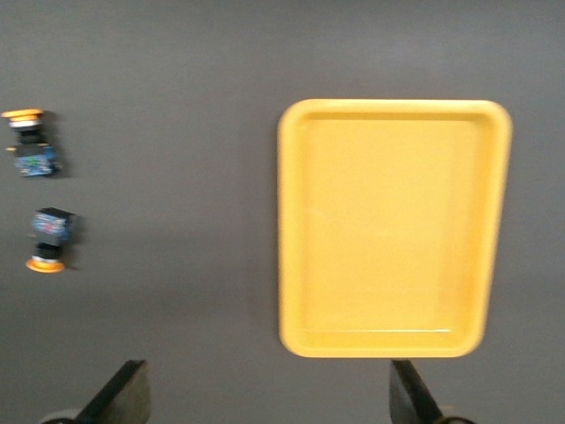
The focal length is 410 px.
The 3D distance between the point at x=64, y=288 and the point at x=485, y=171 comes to 57.7 cm.
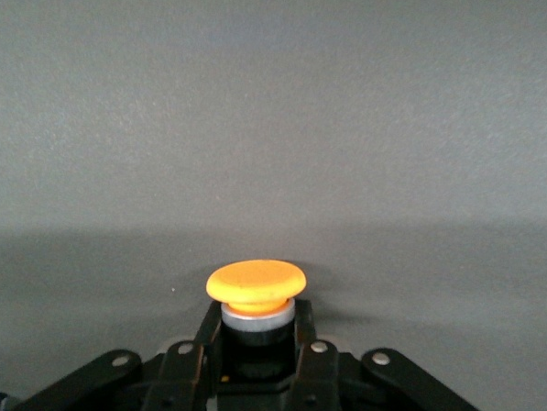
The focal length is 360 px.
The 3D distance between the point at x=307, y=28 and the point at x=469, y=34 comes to 7.1 cm.
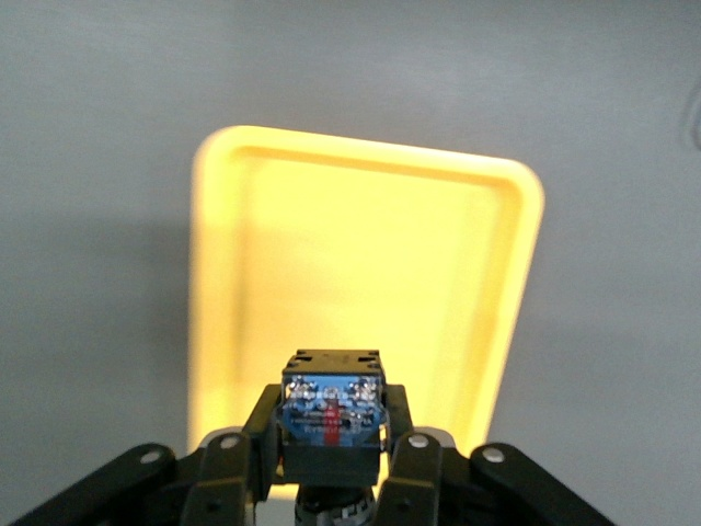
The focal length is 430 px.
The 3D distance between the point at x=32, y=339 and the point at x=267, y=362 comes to 21.4 cm.
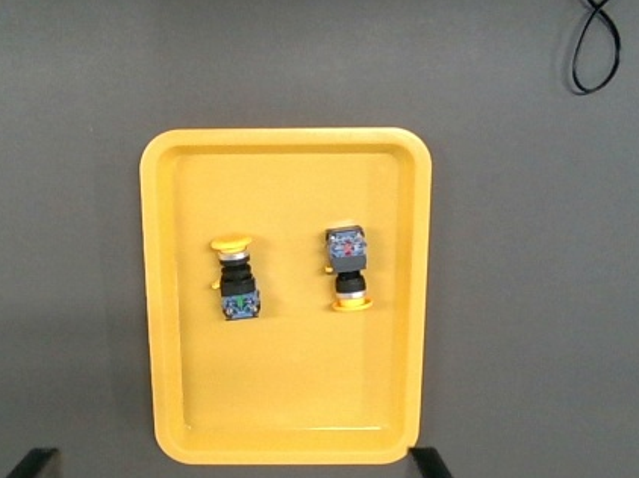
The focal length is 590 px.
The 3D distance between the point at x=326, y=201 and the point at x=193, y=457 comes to 29.5 cm.
